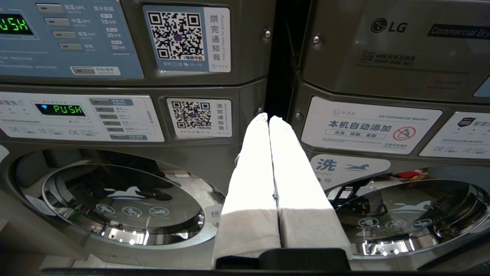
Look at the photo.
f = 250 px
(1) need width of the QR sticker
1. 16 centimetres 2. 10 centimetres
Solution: 2. 10 centimetres
